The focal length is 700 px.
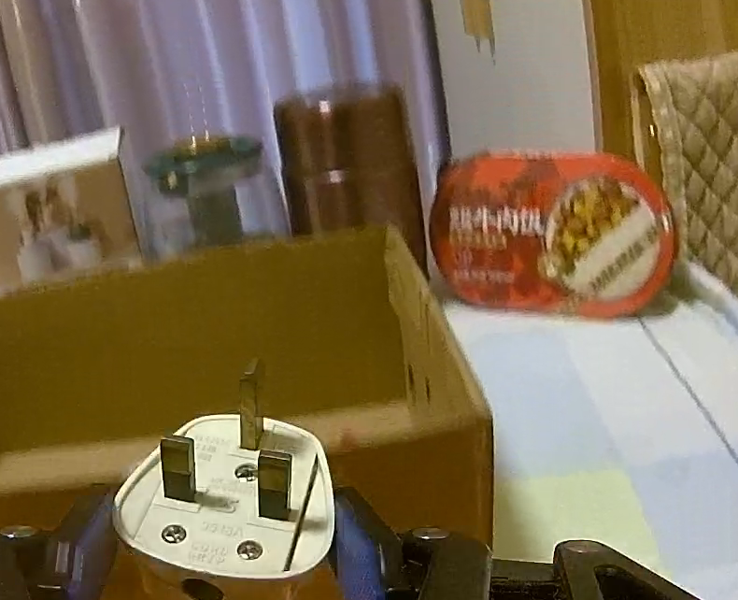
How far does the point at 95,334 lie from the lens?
1.397 ft

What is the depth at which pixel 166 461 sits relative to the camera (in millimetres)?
129

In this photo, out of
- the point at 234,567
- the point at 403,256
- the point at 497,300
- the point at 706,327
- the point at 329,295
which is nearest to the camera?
the point at 234,567

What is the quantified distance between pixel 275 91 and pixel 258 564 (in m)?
1.354

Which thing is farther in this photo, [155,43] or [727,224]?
[155,43]

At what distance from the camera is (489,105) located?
3.423ft

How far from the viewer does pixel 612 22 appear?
1.955ft

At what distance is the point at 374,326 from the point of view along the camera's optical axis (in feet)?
1.485

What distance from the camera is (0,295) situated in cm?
40.6

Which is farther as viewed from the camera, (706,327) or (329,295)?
(706,327)

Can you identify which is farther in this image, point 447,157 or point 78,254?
point 447,157

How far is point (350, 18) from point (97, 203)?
3.310 feet

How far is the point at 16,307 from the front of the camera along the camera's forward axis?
410mm

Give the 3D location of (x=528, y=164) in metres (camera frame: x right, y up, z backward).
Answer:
(0.132, 0.110, -0.554)

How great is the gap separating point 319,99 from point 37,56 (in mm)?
1003

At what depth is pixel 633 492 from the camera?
375mm

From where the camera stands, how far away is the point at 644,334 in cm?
52.8

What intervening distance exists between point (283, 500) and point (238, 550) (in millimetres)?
13

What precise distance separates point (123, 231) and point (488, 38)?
639mm

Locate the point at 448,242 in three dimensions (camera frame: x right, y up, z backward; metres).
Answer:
(0.069, 0.049, -0.591)

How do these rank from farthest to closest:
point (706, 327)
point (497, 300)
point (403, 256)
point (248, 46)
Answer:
point (248, 46), point (497, 300), point (706, 327), point (403, 256)

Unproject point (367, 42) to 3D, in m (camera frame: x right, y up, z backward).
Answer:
(0.013, 0.536, -1.397)

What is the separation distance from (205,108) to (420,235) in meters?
0.960
